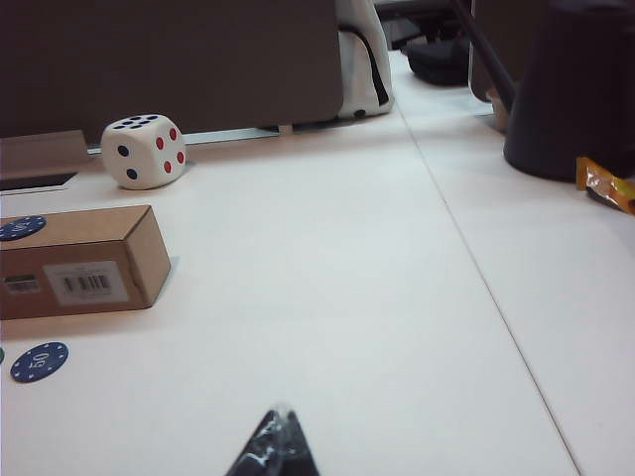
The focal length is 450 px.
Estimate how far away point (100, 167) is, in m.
0.723
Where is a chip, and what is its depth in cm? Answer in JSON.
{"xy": [36, 364], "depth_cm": 33.3}
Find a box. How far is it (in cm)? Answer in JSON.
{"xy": [93, 260], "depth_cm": 35.9}
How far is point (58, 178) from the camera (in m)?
0.692
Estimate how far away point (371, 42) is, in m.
0.747
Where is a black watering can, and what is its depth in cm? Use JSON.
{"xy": [571, 106], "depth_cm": 49.0}
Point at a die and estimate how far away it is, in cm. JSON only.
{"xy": [144, 151], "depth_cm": 58.5}
